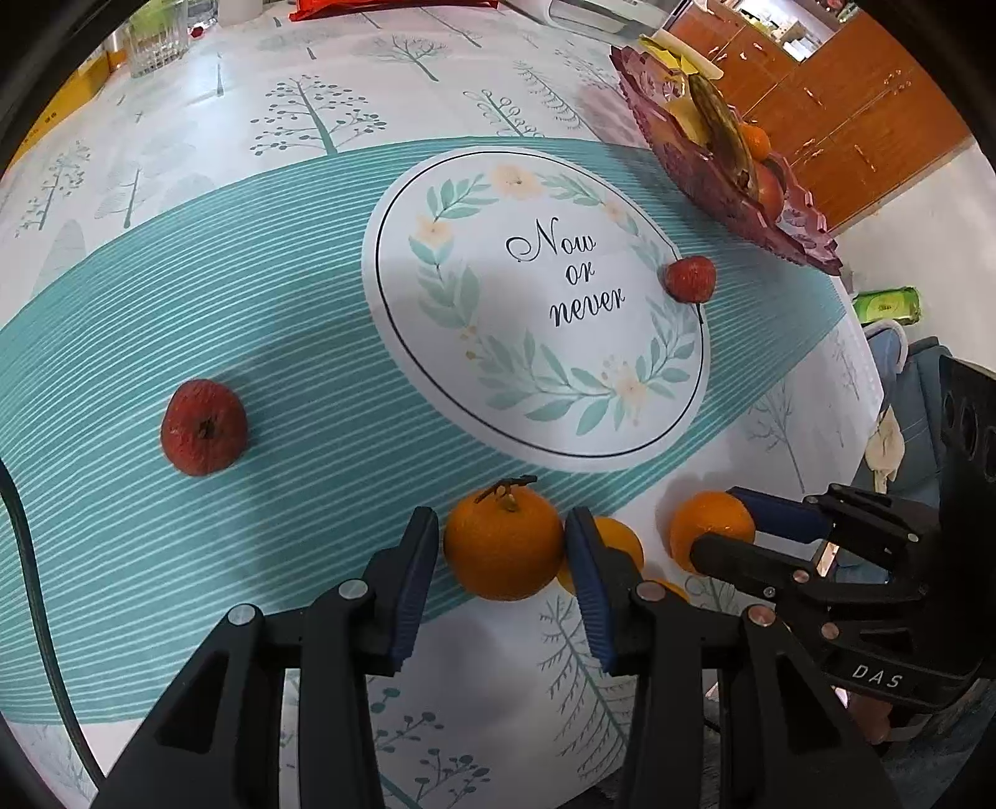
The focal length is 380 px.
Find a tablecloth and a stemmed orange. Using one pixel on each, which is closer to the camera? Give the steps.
Tablecloth: pixel (250, 298), depth ~ 13.0 cm
Stemmed orange: pixel (502, 539), depth ~ 10.6 cm
Depths: 10.6 < 13.0
Closer: stemmed orange
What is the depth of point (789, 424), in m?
0.224
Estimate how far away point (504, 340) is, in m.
0.161
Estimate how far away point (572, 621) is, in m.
0.141
